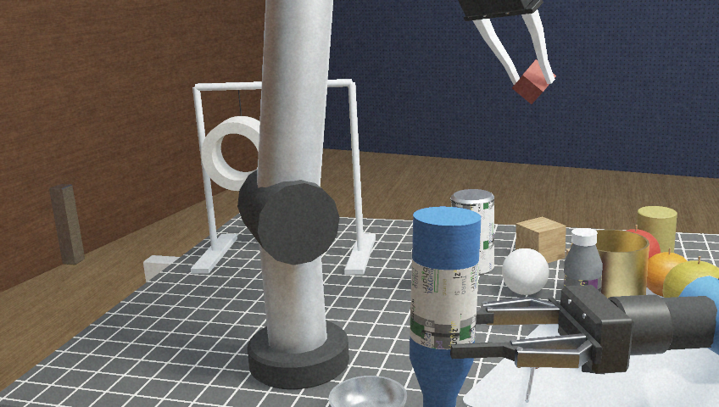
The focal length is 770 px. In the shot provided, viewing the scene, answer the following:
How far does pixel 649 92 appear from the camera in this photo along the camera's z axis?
405.5 cm

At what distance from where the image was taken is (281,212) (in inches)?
32.75

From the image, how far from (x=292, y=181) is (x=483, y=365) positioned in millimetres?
323

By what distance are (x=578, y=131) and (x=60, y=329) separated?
9.513ft

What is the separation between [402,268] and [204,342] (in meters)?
0.352

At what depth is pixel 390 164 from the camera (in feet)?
15.178

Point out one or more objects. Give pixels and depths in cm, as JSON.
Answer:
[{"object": "block", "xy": [532, 83], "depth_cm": 94.0}]

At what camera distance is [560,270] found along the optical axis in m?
1.186

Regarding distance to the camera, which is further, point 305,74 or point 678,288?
point 678,288

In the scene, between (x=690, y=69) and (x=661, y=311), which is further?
(x=690, y=69)

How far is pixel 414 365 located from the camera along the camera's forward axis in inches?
27.72

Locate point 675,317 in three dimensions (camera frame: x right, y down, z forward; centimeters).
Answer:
(29.5, 10.7, 71.8)

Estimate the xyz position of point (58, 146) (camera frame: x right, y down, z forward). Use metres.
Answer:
(-1.269, -0.242, 3.240)

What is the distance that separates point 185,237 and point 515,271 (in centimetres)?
269.4

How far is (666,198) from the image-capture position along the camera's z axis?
147.58 inches

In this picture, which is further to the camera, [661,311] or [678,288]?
[678,288]

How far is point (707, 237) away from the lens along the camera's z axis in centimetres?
128.3

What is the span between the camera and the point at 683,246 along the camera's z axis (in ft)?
4.109
